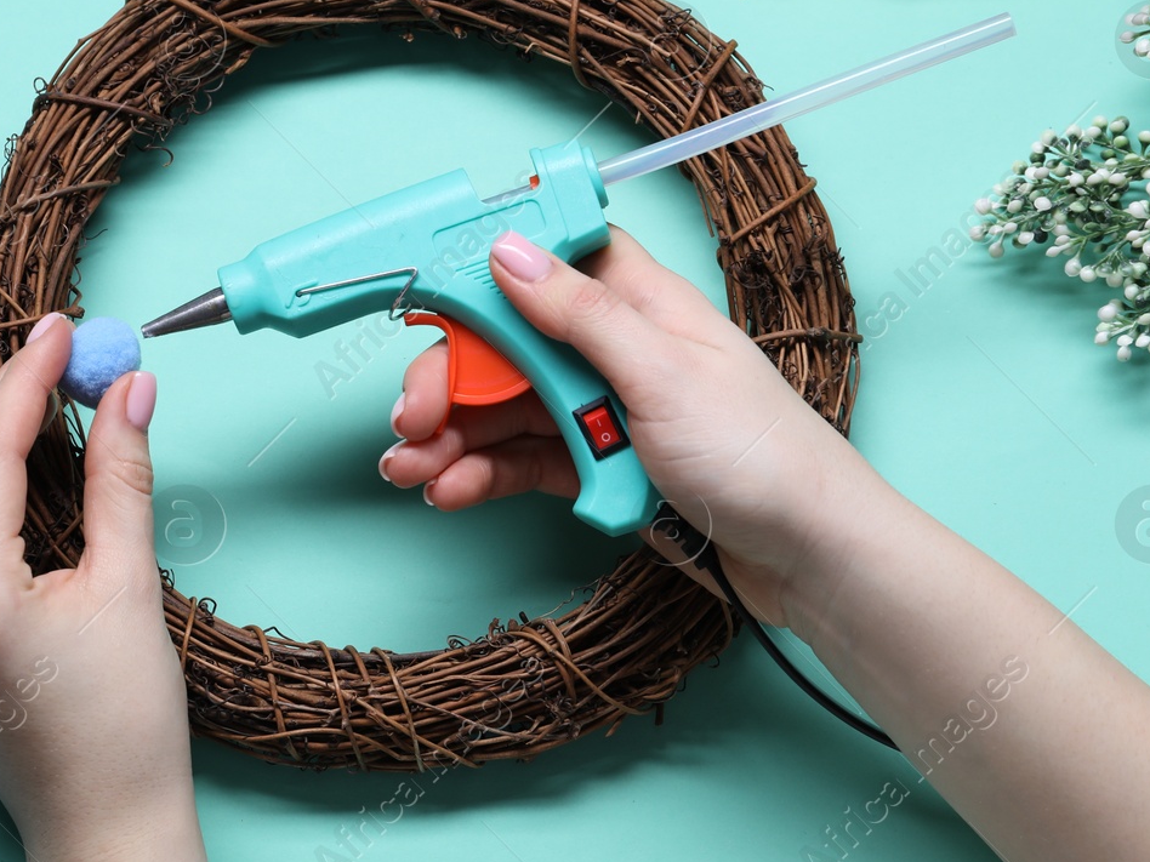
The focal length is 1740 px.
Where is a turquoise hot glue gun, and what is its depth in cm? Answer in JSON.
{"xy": [464, 295], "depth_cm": 40.1}
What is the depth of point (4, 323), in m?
0.43
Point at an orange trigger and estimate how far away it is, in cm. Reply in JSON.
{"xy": [472, 364], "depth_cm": 41.0}
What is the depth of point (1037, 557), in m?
0.46
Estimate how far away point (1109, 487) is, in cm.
46.6
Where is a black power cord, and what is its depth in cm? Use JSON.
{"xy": [757, 626], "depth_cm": 42.5}
